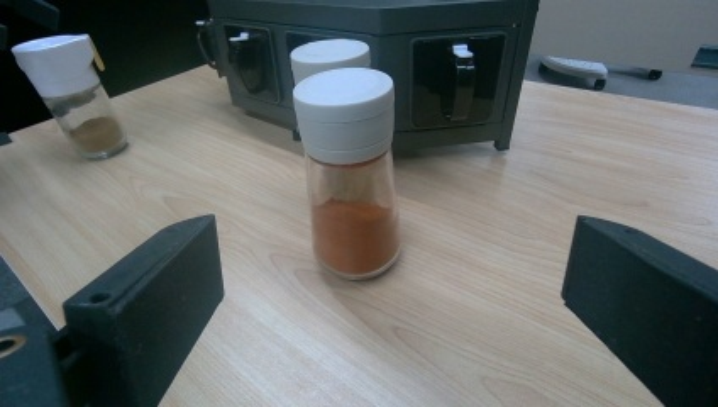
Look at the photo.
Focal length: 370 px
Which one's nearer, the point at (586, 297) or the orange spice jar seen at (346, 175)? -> Looks like the point at (586, 297).
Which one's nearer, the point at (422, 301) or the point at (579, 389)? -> Looks like the point at (579, 389).
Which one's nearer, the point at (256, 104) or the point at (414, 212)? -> Looks like the point at (414, 212).
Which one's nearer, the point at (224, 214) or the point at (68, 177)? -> Looks like the point at (224, 214).
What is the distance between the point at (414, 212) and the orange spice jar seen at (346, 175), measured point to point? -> About 14.2 centimeters apart.
